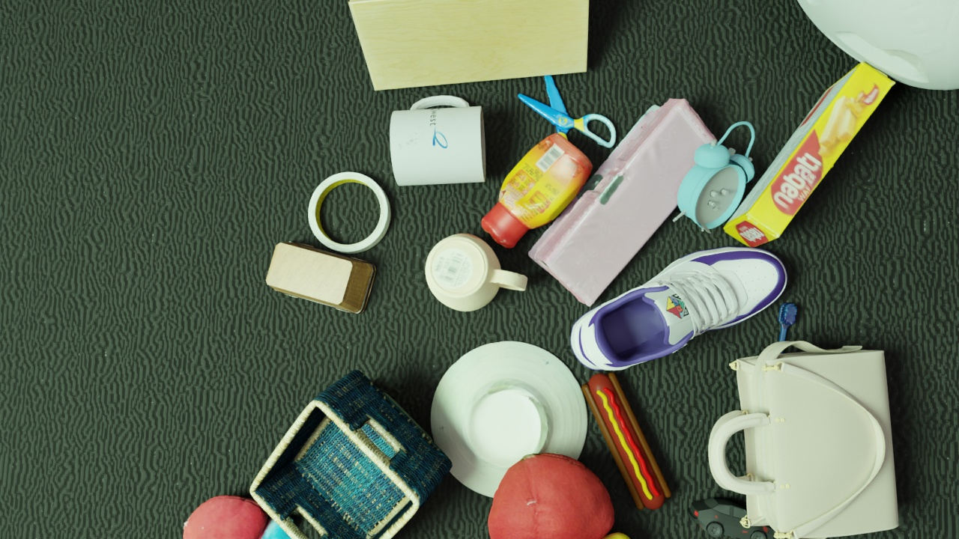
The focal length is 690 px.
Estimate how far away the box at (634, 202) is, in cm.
77.1
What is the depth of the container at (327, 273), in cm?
77.6
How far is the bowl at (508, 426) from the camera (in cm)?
74.7
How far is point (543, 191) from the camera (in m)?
0.740
